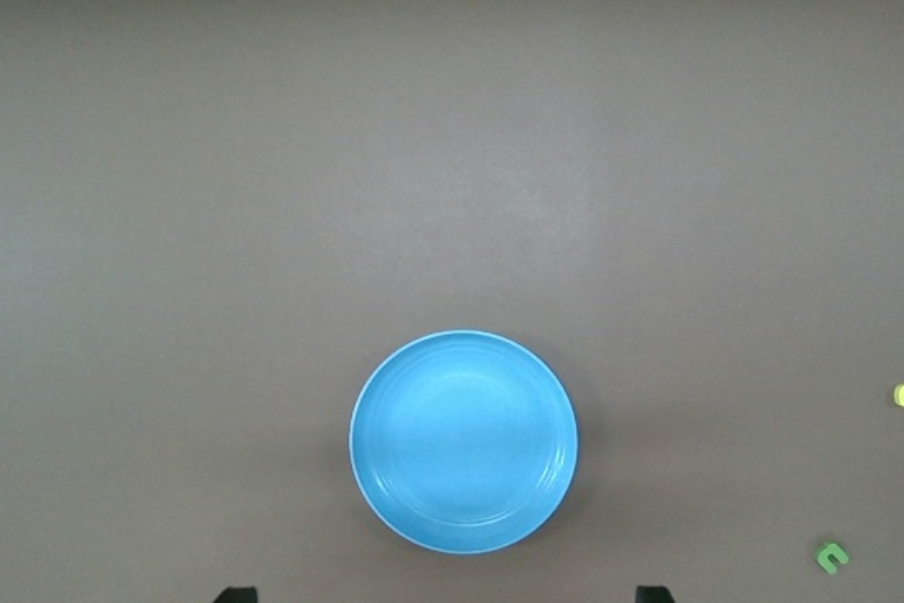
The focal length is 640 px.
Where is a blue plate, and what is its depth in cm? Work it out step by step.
Location: (463, 444)
Endpoints: (383, 362), (543, 522)
Size in the image = √((543 − 383)² + (522 − 362)²) = 226 px
True size ≈ 19.7 cm
Distance = focal length × true size ÷ size in the image = 640 × 19.7 ÷ 226 = 55.8 cm
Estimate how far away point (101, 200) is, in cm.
56.1
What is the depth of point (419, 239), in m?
0.56
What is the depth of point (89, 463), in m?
0.58
